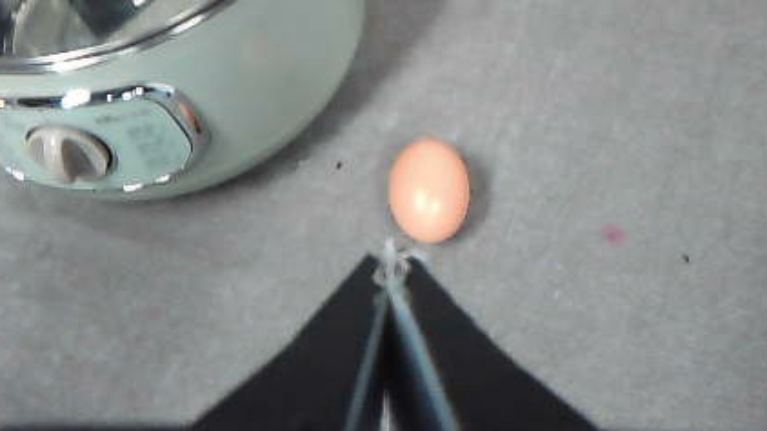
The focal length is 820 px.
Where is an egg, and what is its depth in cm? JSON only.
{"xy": [431, 191], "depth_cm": 41.4}
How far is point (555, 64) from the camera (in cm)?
49.4
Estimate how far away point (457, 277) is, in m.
0.424
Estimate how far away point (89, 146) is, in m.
0.388
